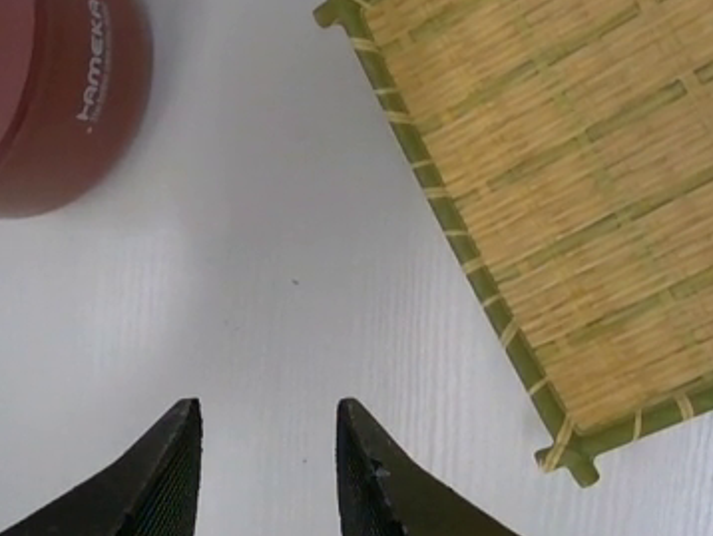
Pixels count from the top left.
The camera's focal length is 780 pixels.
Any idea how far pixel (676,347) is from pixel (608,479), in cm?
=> 6.0 cm
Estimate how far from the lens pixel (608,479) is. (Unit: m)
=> 0.321 m
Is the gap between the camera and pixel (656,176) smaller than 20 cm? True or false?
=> False
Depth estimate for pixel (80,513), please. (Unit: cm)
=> 8.6 cm
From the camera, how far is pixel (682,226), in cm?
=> 30.7 cm
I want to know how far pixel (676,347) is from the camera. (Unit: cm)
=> 30.5 cm
